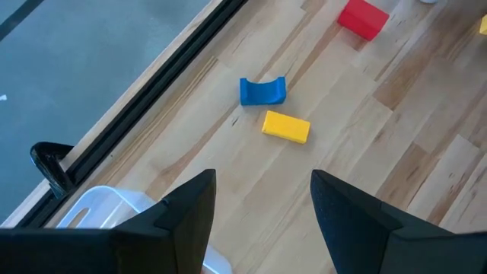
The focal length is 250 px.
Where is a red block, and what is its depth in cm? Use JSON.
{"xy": [362, 18], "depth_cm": 34.4}
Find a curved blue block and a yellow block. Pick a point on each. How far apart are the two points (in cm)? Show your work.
Curved blue block: at (266, 93), depth ≈ 34.6 cm
Yellow block: at (283, 125), depth ≈ 33.5 cm
Gap in the image plane ≈ 5.0 cm
Depth gap = 34.6 - 33.5 = 1.1 cm
Distance = √(gap in the image plane² + depth gap²) = √(5.0² + 1.1²) = 5.1 cm
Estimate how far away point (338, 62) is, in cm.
36.6
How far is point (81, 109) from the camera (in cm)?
127.1
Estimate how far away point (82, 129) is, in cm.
125.4
